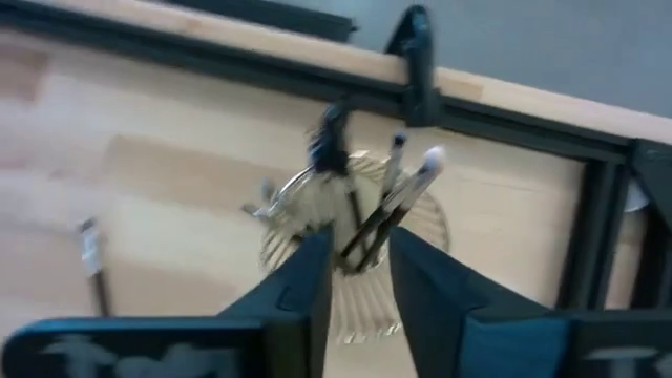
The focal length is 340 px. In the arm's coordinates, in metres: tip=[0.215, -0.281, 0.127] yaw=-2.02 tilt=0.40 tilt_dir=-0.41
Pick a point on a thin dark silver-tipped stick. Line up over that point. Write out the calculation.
Thin dark silver-tipped stick: at (89, 234)
Going straight down, the gripper lands at: (353, 222)
Error right in the picture: about -0.181 m
Error up in the picture: about -0.011 m
Picture right, in the arm's axes = (cos(yaw), sin(yaw)) = (cos(-2.02), sin(-2.02)) = (-0.434, -0.901)
Picture up, in the arm's axes = (-sin(yaw), cos(yaw)) = (0.901, -0.434)
Move = error right * picture right + error up * picture up = -0.181 * (-0.434, -0.901) + (-0.011) * (0.901, -0.434) = (0.069, 0.168) m
Goal = tip + move = (0.215, -0.281) + (0.069, 0.168) = (0.284, -0.113) m
Length of the move = sqrt(0.069^2 + 0.168^2) = 0.182 m
Lined up already (within 0.02 m)? 0.182 >= 0.02, so no
